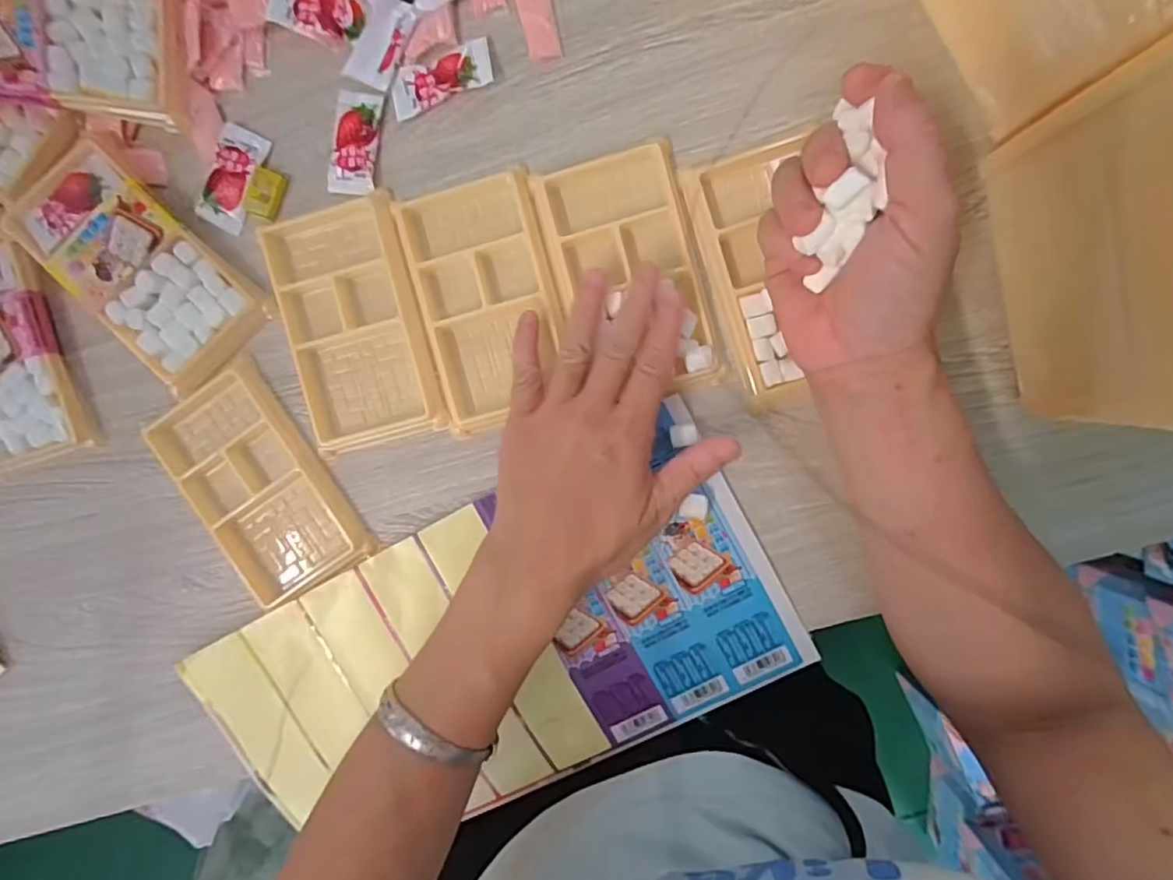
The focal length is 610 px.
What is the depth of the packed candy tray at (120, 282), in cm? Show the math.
Opposite edges: (44, 177), (232, 357)
True span ≈ 14.6 cm
Span in the image = sqrt((232 - 44)^2 + (357 - 177)^2) = 260 px
Depth = focal length * true span / span in the image = 610 * 14.6 / 260 = 34.3 cm
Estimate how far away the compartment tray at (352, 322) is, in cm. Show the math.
Opposite edges: (320, 210), (381, 443)
True span ≈ 13.9 cm
Span in the image = sqrt((381 - 320)^2 + (443 - 210)^2) = 241 px
Depth = focal length * true span / span in the image = 610 * 13.9 / 241 = 35.2 cm
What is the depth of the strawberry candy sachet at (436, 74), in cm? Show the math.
Opposite edges: (391, 99), (491, 60)
True span ≈ 5.9 cm
Span in the image = sqrt((491 - 391)^2 + (99 - 60)^2) = 107 px
Depth = focal length * true span / span in the image = 610 * 5.9 / 107 = 33.6 cm
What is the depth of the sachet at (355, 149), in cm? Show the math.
Opposite edges: (361, 92), (349, 196)
True span ≈ 5.8 cm
Span in the image = sqrt((361 - 349)^2 + (196 - 92)^2) = 105 px
Depth = focal length * true span / span in the image = 610 * 5.8 / 105 = 33.7 cm
